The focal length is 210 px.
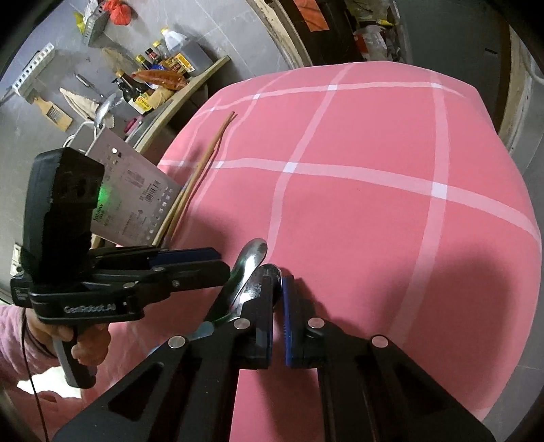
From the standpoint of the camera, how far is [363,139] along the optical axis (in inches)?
4.81

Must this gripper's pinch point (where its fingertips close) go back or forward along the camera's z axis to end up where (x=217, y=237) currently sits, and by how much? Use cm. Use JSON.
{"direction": "forward", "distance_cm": 3.9}

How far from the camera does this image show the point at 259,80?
0.264 metres

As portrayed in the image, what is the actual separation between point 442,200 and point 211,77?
874 millimetres

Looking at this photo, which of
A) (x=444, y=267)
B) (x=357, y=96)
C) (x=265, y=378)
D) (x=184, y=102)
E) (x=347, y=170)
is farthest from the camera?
(x=184, y=102)

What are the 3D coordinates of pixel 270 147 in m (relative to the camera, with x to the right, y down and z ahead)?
(-0.002, -0.070, 0.170)

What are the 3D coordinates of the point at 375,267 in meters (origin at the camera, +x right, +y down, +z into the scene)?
(0.050, 0.019, 0.092)

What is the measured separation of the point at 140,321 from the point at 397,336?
233 millimetres

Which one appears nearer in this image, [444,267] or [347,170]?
[444,267]

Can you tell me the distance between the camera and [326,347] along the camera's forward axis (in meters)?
0.064

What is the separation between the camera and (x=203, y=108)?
13.02 inches

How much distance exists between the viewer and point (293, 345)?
6.9cm

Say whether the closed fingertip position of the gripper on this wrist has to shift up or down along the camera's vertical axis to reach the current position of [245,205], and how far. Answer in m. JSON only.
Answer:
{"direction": "up", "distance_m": 0.054}

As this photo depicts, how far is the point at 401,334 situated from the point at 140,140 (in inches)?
27.73

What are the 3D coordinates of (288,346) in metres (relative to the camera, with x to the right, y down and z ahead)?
(0.006, 0.044, 0.069)

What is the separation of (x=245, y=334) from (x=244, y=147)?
16.8cm

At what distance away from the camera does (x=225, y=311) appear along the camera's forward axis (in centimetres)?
13.6

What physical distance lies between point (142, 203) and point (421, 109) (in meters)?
0.286

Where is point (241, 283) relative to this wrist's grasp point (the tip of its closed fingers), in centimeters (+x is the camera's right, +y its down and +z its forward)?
(-2.2, 0.1, 0.9)

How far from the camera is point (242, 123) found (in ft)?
0.695

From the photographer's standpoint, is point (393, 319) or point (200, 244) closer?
point (393, 319)

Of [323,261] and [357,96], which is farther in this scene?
[357,96]

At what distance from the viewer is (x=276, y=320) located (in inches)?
4.35

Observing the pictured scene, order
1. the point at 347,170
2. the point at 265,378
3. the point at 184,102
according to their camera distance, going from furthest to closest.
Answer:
1. the point at 184,102
2. the point at 347,170
3. the point at 265,378

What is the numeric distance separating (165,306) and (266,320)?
13.6 centimetres

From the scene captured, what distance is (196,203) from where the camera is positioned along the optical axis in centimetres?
20.5

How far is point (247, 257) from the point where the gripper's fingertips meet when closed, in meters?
0.028
